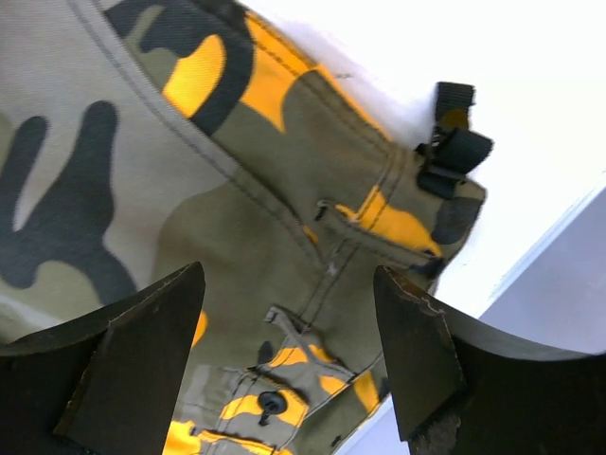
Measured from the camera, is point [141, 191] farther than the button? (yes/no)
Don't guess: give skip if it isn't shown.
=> no
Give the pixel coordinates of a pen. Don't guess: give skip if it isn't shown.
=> skip
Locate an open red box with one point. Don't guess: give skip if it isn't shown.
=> skip
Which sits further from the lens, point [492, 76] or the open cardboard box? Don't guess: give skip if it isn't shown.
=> skip
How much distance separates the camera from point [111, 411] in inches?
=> roughly 3.1 inches
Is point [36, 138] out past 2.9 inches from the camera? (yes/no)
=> yes
